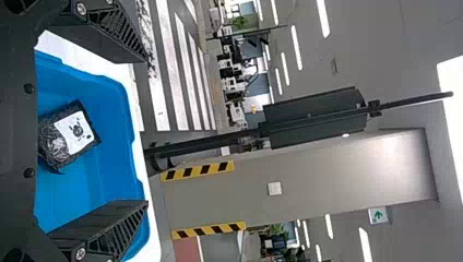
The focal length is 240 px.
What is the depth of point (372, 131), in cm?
316.5
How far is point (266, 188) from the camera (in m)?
2.419
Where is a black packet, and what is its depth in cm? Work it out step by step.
Pixel: (68, 135)
Edge pixels: (52, 113), (76, 160)
Apparent size = √((76 − 52)² + (160 − 113)²) = 53 px
Actual size ≈ 8.1 cm
Depth = focal length × actual size ÷ apparent size = 240 × 8.1 ÷ 53 = 36.7 cm
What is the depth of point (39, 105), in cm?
36.8
